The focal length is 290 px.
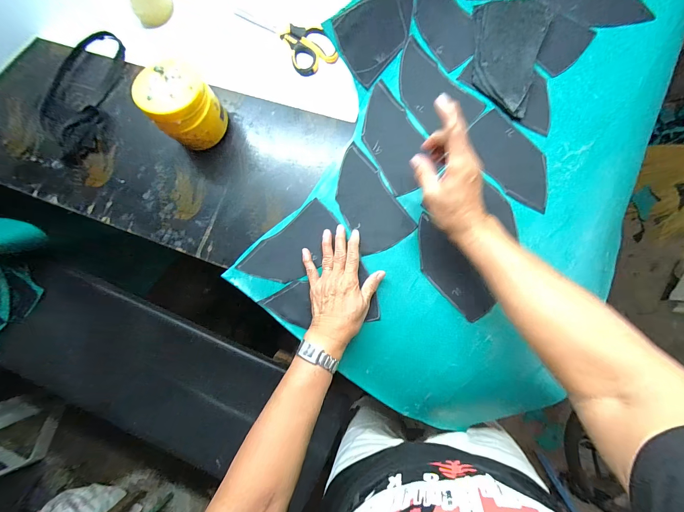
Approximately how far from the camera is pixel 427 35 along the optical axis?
462mm

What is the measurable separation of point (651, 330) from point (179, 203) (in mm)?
1660

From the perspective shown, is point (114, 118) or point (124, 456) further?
point (124, 456)

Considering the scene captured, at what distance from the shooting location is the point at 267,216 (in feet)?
1.53

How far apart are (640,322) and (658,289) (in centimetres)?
14.3

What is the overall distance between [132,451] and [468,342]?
163.0 centimetres

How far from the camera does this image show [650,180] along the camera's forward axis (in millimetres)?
1098

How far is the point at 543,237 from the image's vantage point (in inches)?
16.96

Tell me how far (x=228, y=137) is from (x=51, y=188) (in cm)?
29.6

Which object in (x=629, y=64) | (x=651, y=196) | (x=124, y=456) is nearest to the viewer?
(x=629, y=64)

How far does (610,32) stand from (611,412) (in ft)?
1.82

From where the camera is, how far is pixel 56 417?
1399 millimetres

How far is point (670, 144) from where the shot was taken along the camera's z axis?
1078 millimetres

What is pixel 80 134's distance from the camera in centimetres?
45.9

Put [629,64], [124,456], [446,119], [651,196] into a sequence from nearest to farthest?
[446,119] < [629,64] < [651,196] < [124,456]

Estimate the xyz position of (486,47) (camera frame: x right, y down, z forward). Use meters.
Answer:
(0.227, -0.328, 0.452)

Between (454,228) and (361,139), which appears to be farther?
(361,139)

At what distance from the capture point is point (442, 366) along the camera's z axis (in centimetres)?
44.0

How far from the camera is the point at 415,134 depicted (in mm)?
459

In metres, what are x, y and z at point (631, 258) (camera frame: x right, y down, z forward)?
(1.148, 0.010, 1.141)

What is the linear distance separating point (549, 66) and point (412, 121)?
0.741 ft

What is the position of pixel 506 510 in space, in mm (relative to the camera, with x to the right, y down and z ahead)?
(114, 177, 199)

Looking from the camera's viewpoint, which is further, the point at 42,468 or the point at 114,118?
the point at 42,468
